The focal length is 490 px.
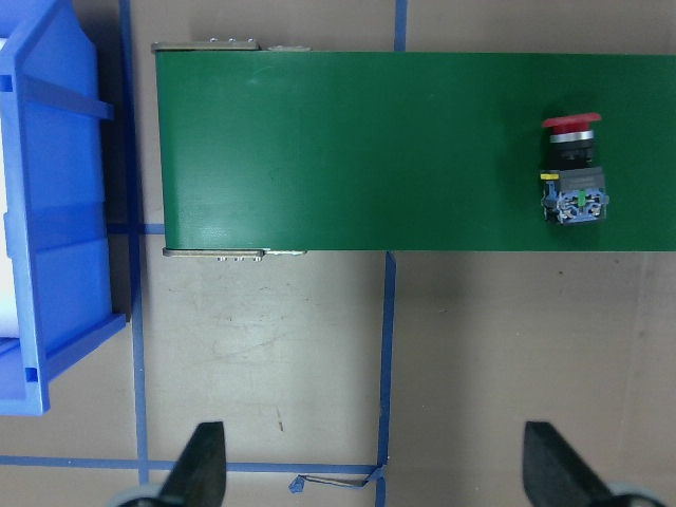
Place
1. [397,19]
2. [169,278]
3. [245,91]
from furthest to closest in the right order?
1. [169,278]
2. [397,19]
3. [245,91]

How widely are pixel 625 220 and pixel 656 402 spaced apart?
0.22 metres

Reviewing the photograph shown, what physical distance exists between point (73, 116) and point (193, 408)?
0.28 metres

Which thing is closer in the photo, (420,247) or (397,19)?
(420,247)

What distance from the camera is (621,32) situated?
16.82 inches

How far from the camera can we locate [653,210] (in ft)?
1.25

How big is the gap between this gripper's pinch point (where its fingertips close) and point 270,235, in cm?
24.6

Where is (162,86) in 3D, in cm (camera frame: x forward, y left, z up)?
(36.8, 13.4, 12.7)

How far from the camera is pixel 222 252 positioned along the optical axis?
38.6 centimetres

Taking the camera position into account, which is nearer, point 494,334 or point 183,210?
point 183,210

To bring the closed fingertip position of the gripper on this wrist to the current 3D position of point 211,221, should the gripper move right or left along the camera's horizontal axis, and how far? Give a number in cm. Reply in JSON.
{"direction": "left", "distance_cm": 11.3}

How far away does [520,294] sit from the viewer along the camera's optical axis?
1.525ft

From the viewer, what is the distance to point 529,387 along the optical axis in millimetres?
479

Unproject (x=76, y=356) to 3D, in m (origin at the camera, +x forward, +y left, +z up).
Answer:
(0.382, 0.206, -0.079)

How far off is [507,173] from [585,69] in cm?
9.5

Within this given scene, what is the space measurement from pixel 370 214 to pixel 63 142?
240 mm

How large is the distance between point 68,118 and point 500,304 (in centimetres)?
40.2

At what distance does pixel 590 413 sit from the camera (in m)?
0.48

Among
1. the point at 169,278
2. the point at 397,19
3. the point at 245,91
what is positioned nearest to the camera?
the point at 245,91

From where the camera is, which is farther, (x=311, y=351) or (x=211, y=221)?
(x=311, y=351)

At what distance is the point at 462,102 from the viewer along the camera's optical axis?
370mm

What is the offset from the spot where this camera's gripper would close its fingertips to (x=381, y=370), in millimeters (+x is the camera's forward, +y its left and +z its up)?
(316, -27, -54)

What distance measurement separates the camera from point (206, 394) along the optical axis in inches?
18.92

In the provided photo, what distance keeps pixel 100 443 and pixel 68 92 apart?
33.5 centimetres

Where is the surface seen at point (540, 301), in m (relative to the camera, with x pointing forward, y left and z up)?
(0.466, -0.190, -0.044)

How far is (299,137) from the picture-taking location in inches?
14.74

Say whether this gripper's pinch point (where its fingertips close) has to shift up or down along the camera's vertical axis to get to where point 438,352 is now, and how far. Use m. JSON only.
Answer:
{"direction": "down", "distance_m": 0.036}
